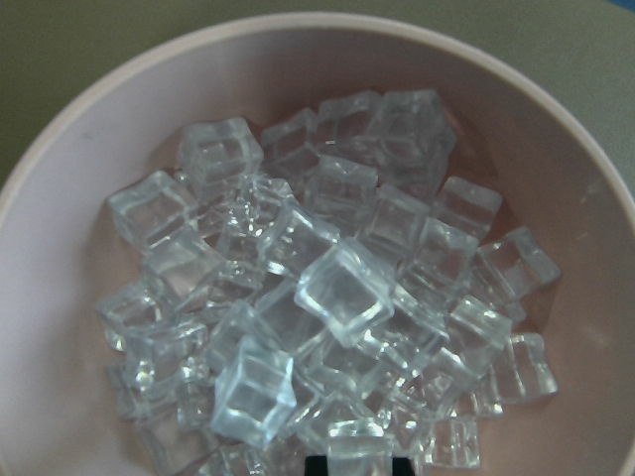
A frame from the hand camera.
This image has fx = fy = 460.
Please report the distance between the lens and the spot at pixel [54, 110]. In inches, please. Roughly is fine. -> About 8 in.
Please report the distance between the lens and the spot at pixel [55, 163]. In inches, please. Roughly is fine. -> About 5 in.
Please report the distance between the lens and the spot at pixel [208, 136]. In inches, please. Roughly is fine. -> About 7 in.
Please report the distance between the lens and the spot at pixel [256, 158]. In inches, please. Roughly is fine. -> About 7 in.
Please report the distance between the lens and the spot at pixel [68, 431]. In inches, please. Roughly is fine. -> About 6 in.
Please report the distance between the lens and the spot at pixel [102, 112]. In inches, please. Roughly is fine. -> About 5 in.
